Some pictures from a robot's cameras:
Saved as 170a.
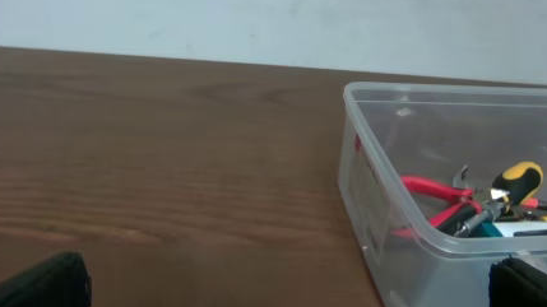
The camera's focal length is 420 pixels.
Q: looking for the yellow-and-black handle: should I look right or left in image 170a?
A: Right
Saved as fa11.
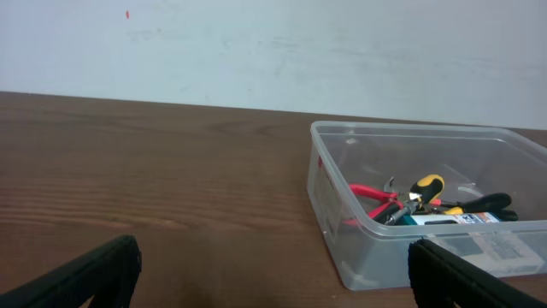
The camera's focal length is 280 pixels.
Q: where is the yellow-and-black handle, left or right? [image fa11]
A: Right
